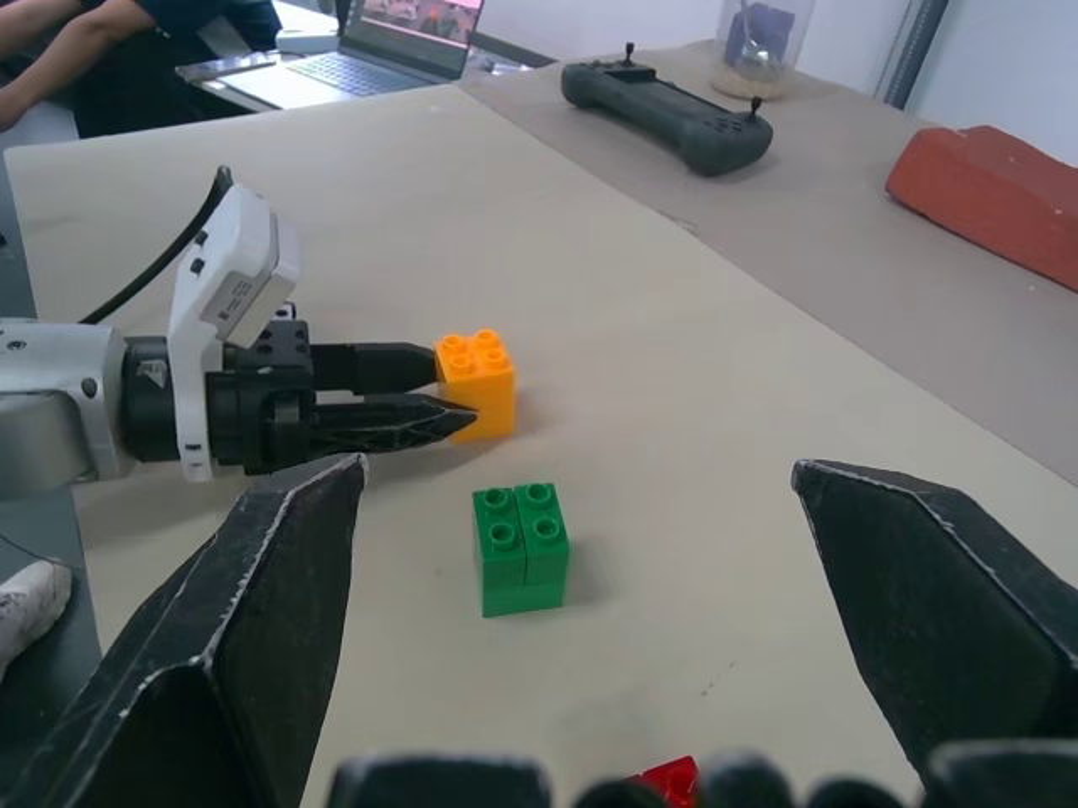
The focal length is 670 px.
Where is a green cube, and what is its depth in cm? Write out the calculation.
Position in the image: (536, 500)
Endpoints: (538, 483), (549, 583)
Size in the image = sqrt((549 - 538)**2 + (583 - 483)**2) = 101 px
True size ~ 3.6 cm
Depth = focal length * true size / size in the image = 670 * 3.6 / 101 = 23.9 cm
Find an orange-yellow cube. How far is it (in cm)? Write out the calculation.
Position in the image: (477, 374)
Endpoints: (470, 337), (485, 438)
Size in the image = sqrt((485 - 470)**2 + (438 - 337)**2) = 102 px
True size ~ 4.7 cm
Depth = focal length * true size / size in the image = 670 * 4.7 / 102 = 30.9 cm
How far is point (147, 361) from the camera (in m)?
0.242
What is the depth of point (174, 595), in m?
0.062
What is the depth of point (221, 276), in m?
0.215
